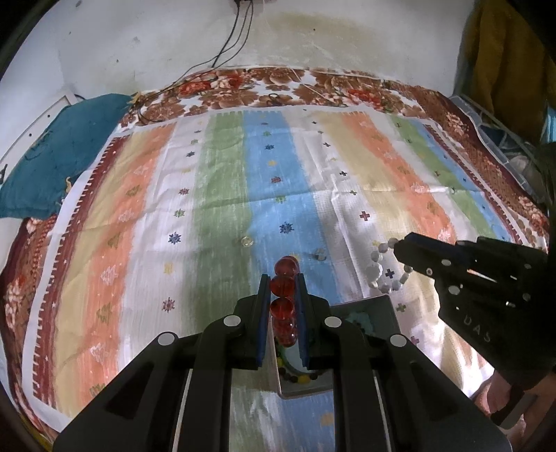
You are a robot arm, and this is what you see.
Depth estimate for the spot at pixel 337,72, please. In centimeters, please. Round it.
Maybe 74 centimeters.
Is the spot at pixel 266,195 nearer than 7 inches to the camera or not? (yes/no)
no
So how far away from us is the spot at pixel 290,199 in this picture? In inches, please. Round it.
15 inches, roughly.
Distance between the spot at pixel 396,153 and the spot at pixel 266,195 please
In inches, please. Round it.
About 16 inches apart.
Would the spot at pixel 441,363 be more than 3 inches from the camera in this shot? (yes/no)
yes
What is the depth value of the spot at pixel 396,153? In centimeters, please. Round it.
Looks like 51 centimeters.
